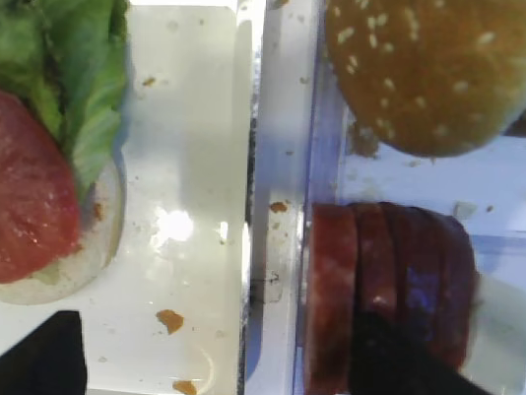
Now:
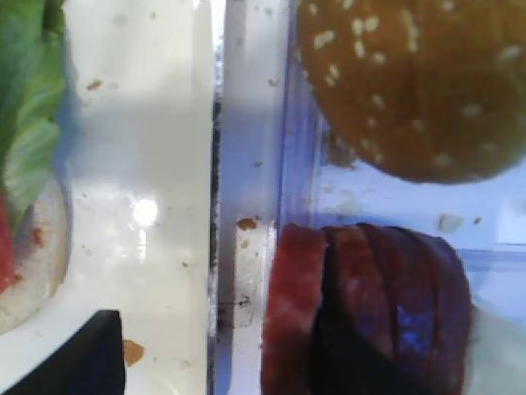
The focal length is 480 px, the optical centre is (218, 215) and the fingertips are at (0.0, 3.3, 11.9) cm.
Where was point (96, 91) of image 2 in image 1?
[150, 86]
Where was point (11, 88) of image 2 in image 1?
[82, 81]
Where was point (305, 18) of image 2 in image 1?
[331, 18]
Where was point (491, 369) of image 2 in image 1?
[493, 330]
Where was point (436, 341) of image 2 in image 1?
[441, 299]
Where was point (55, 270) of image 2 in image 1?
[110, 243]
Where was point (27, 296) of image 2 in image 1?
[85, 264]
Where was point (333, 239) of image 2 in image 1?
[356, 211]
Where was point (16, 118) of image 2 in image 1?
[85, 106]
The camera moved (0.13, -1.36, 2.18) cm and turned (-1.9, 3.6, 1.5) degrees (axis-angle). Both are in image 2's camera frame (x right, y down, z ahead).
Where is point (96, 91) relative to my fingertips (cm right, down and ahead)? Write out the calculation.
In image 1: (150, 86)
Lens distortion: small
With the camera's turn undone = (150, 86) rotated by (1.9, -3.6, -1.5) degrees = (114, 69)
Shift in y = 69 - 91 = -22 px
Pixels from centre = 69 - 215 = -146 px
Depth = (focal length * move down - pixels from centre * move ahead) / shift = (480 * (-1.36) - (-146) * 2.18) / (-22) = (-652.8 - (-318.28)) / (-22) = -334.52 / (-22) = 15.2 cm
Right of the camera = (x - centre x) * depth / focal length = (96 - 218) * 15.2 / 480 = -3.9 cm
Down from the camera = (y - centre y) * depth / focal length = (91 - 215) * 15.2 / 480 = -3.9 cm
From the fingertips = (right, down, depth) - fingertips = (-3.9, -3.9, 15.2) - (0.0, 3.3, 11.9) = (-3.9, -7.2, 3.3) cm
Between the fingers? no
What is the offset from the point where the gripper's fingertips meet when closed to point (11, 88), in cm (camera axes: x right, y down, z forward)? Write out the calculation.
In image 1: (82, 81)
Lens distortion: small
With the camera's turn undone = (82, 81) rotated by (1.9, -3.6, -1.5) degrees = (43, 65)
Shift in x = 43 - 11 = 32 px
Pixels from centre = 43 - 218 = -175 px
Depth = (focal length * move right - pixels from centre * move ahead) / shift = (480 * 0.13 - (-175) * 2.18) / 32 = (62.4 - (-381.5)) / 32 = 443.9 / 32 = 13.9 cm
Right of the camera = (x - centre x) * depth / focal length = (11 - 218) * 13.9 / 480 = -6.0 cm
Down from the camera = (y - centre y) * depth / focal length = (88 - 215) * 13.9 / 480 = -3.7 cm
From the fingertips = (right, down, depth) - fingertips = (-6.0, -3.7, 13.9) - (0.0, 3.3, 11.9) = (-6.0, -7.0, 2.0) cm
Between the fingers? no
